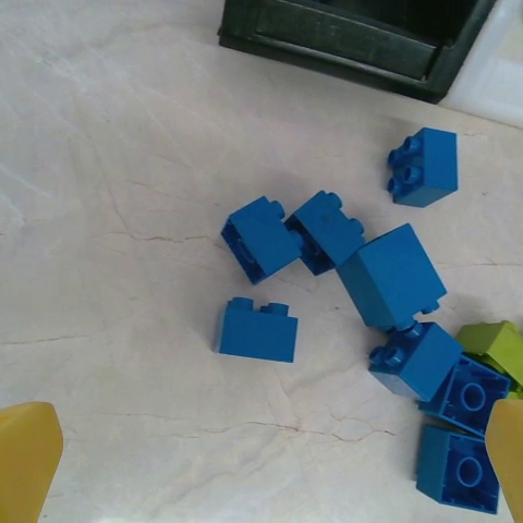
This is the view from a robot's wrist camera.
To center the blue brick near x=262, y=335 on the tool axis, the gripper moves 4 millimeters left and 33 millimeters down.
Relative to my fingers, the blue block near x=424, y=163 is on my right.
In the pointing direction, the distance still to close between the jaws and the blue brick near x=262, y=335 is 79 millimeters.
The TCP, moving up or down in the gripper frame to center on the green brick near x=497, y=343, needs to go 51 millimeters down.
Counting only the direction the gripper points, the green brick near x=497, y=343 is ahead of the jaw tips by 97 millimeters.
